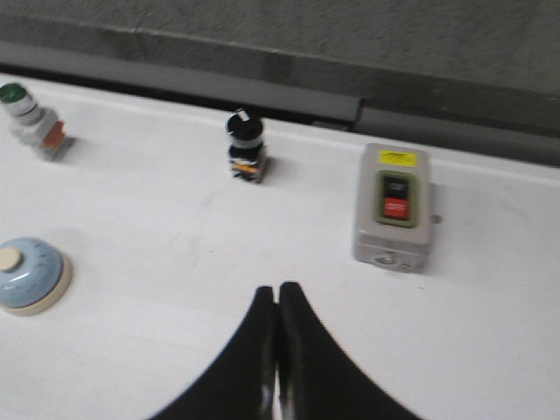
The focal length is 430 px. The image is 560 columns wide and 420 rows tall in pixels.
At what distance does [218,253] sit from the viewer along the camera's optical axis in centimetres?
38.0

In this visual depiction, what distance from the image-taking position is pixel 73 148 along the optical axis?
0.446 meters

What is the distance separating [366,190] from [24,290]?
0.922 feet

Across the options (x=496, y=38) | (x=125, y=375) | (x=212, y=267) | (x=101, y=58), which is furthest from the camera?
(x=101, y=58)

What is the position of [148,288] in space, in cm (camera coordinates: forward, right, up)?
(36.2, -10.8, -7.4)

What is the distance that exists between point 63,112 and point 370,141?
333mm

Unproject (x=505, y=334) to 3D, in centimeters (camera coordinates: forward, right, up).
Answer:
(34.1, 17.9, -10.6)

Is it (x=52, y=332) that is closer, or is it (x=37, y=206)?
(x=52, y=332)

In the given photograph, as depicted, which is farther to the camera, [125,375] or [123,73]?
[123,73]

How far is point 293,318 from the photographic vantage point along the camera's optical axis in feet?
0.301

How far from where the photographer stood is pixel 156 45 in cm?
41.4

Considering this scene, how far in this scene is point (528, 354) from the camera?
33.3 centimetres

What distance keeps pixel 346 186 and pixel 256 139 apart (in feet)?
0.345

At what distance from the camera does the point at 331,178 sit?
1.393 feet

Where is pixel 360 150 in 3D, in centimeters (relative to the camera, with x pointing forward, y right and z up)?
(44.4, 8.6, 5.0)

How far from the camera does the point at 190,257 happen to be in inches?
14.86

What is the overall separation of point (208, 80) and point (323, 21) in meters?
0.132

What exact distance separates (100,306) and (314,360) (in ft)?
1.050

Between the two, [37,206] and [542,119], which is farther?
[37,206]

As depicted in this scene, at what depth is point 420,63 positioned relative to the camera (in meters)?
0.377

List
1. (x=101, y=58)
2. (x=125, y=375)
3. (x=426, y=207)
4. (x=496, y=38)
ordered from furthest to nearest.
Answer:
(x=101, y=58), (x=496, y=38), (x=426, y=207), (x=125, y=375)

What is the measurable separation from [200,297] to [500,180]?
30.5 centimetres

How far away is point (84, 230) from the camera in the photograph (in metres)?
0.392
